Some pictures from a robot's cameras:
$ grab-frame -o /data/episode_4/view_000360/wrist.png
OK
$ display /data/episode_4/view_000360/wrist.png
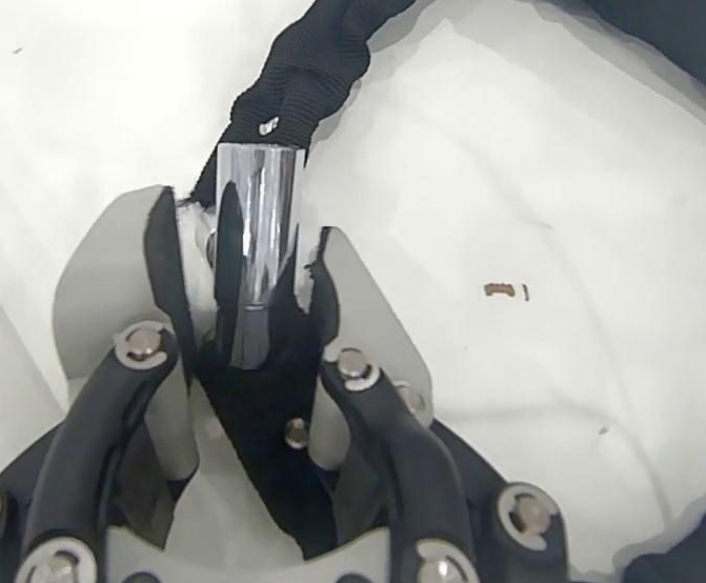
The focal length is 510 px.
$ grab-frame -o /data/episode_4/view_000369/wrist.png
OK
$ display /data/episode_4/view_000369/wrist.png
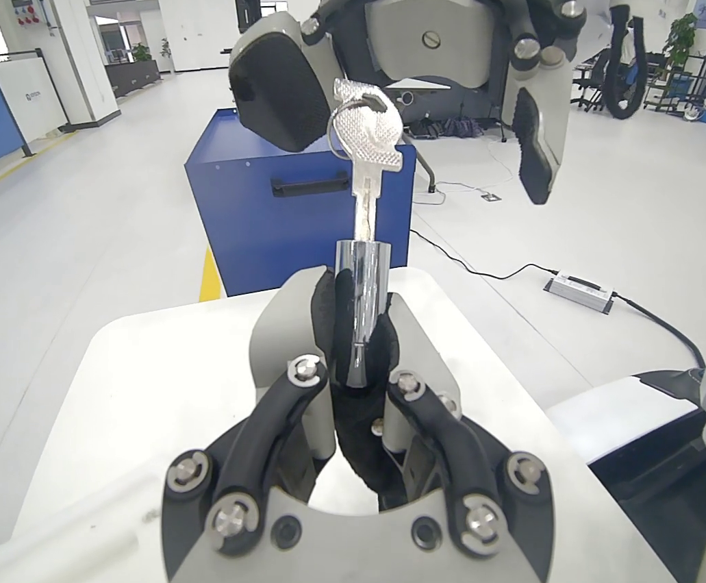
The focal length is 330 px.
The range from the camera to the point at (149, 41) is 5802 millimetres.
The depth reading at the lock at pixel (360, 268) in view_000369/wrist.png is 117 millimetres.
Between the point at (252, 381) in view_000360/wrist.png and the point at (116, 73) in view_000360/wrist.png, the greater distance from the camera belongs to the point at (116, 73) in view_000360/wrist.png.
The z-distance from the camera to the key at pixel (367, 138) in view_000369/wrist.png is 124 millimetres.
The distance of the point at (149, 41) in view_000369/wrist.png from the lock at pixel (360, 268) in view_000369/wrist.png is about 8136 millimetres.
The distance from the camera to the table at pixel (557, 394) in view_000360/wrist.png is 148 millimetres.
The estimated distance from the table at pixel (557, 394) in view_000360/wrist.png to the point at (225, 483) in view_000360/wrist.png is 92 millimetres.
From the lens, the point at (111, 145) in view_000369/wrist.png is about 3988 millimetres away.
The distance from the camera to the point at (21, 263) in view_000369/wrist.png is 1918 millimetres.
